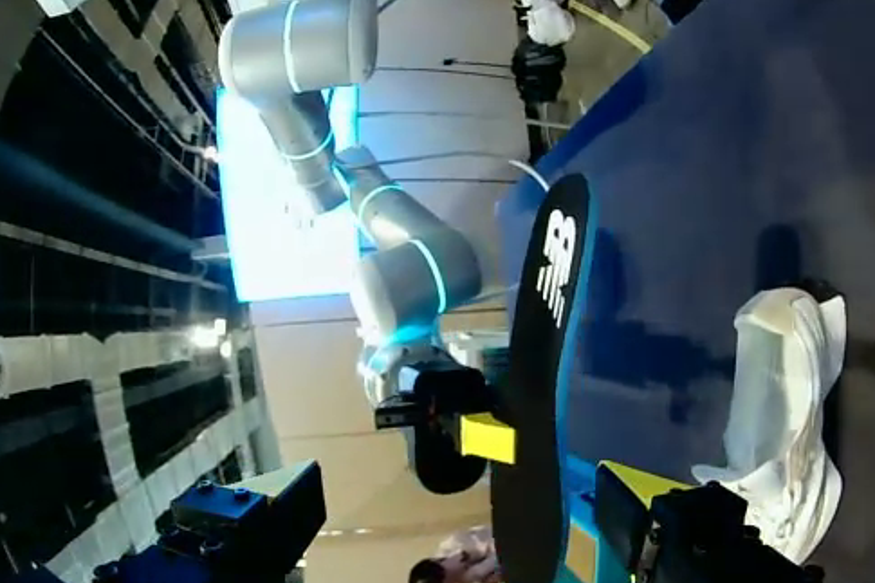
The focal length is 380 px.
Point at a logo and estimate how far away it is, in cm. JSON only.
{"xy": [560, 231], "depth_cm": 18.5}
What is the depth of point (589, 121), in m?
0.588
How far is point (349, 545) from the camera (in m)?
2.355
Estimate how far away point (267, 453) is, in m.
7.024
